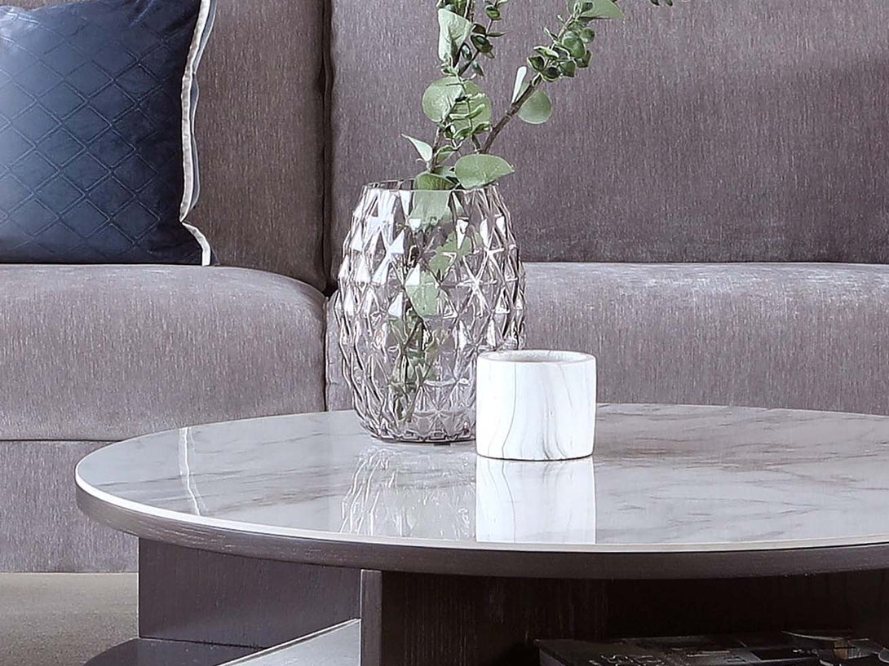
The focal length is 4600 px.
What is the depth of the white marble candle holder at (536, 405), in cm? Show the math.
Edge pixels: (476, 405), (595, 405)
Actual size ≈ 9.4 cm
Apparent size = 595 - 476 = 119 px
Distance = focal length · actual size / apparent size = 4600 · 9.4 / 119 = 363.4 cm
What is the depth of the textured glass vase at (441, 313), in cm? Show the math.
Edge pixels: (410, 183), (410, 443)
Actual size ≈ 21.0 cm
Apparent size = 443 - 183 = 260 px
Distance = focal length · actual size / apparent size = 4600 · 21.0 / 260 = 371.5 cm
